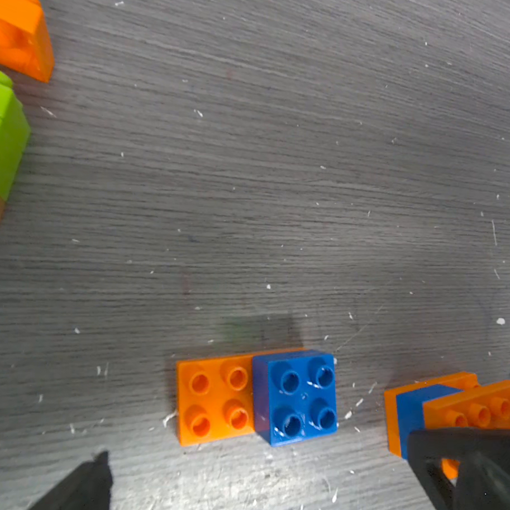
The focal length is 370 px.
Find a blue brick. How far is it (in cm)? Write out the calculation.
Pixel: (292, 376)
Edge pixels: (253, 400), (336, 395)
Size in the image = √((336 − 253)² + (400 − 395)²) = 83 px
Physical size ≈ 3.5 cm
Depth = focal length × physical size / size in the image = 370 × 3.5 / 83 = 15.6 cm
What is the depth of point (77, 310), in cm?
14.9
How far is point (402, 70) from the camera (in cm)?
23.3
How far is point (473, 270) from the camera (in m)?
0.246
